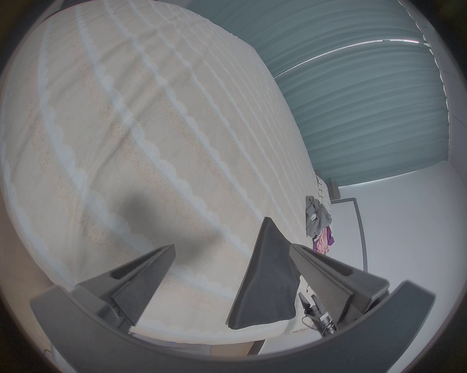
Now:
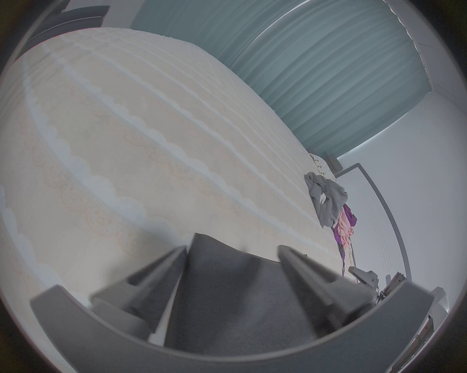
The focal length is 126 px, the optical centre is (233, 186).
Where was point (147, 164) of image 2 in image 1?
[254, 185]
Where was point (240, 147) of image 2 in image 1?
[280, 175]
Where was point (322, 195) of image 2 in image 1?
[314, 215]
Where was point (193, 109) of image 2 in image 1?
[265, 148]
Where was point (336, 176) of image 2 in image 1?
[332, 202]
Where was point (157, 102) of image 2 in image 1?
[253, 142]
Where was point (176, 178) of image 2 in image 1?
[261, 193]
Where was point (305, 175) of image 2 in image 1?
[306, 197]
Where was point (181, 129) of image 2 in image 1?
[262, 164]
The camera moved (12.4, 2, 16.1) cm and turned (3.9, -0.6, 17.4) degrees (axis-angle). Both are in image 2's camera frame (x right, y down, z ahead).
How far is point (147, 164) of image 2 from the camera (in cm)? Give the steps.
Match in image 1: (254, 185)
Lens distortion: too large to triangulate
Depth ≈ 10.0 cm
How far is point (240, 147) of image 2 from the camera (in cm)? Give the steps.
Match in image 1: (280, 175)
Lens distortion: small
Corrected for the turn = (280, 175) rotated by (-3.9, 0.6, -17.4) degrees = (277, 170)
Shift in x = 277 - 240 = 37 px
Pixels from centre = 277 - 233 = 44 px
Depth = (focal length * move right - pixels from centre * move ahead) / shift = (126 * 12.4 - 44 * 16.1) / 37 = (1562.4 - 708.4) / 37 = 854 / 37 = 23.1 cm
